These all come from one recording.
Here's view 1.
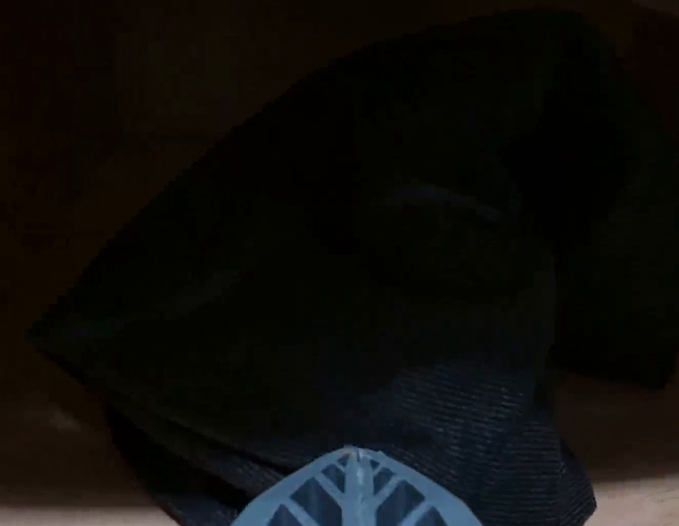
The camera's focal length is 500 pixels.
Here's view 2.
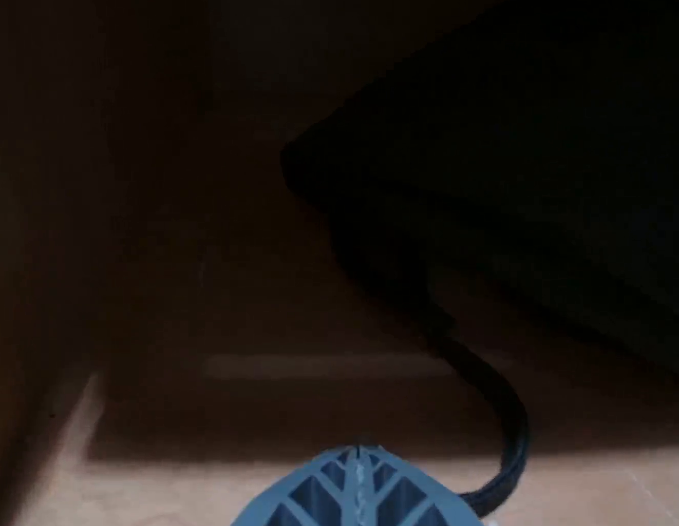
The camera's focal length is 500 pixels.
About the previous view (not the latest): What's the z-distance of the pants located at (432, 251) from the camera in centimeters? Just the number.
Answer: 15.8
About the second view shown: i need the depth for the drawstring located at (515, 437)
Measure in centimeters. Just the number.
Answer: 12.0
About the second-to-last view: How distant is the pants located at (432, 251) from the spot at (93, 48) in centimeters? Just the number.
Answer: 26.3
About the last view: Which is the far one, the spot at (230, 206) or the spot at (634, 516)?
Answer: spot at (230, 206)
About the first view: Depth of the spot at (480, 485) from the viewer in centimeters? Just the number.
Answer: 13.0
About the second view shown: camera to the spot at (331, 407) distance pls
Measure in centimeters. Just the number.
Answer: 13.0
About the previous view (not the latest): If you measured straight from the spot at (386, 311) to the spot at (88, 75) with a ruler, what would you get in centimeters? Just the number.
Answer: 25.5
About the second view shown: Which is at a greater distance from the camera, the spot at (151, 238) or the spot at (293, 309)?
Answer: spot at (151, 238)
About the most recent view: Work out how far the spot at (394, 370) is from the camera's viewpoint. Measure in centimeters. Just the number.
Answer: 14.3
